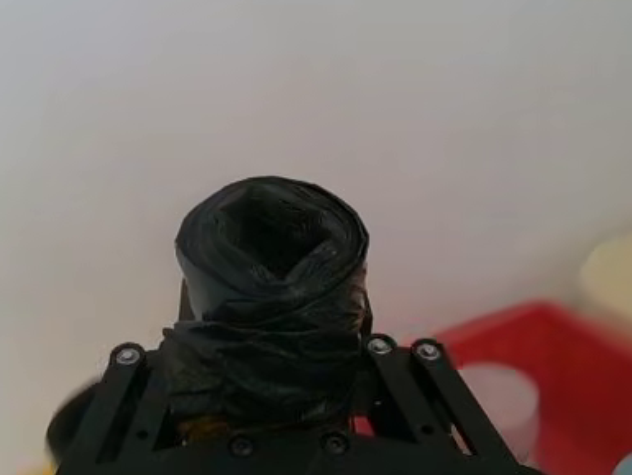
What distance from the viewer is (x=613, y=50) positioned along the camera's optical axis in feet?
1.575

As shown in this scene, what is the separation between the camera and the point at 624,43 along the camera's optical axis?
48.2cm

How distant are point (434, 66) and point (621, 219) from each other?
24.4 cm

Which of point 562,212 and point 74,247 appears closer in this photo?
point 74,247

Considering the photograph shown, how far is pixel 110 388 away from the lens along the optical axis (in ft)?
0.468

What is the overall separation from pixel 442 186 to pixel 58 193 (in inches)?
10.51

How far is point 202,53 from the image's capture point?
1.206ft

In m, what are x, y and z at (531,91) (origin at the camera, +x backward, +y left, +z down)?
(-0.467, -0.150, -0.103)

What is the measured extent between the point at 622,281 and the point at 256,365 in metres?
0.408

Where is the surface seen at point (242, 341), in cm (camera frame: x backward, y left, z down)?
(-13.6, 1.6, 2.2)

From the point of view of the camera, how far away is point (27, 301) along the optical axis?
369mm

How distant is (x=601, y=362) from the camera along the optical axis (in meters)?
0.389

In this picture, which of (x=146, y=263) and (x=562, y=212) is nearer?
(x=146, y=263)

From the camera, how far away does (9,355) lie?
0.373m

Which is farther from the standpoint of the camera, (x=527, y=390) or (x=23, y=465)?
(x=23, y=465)

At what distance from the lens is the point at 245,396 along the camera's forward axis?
0.445 feet

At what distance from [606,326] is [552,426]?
0.073 meters
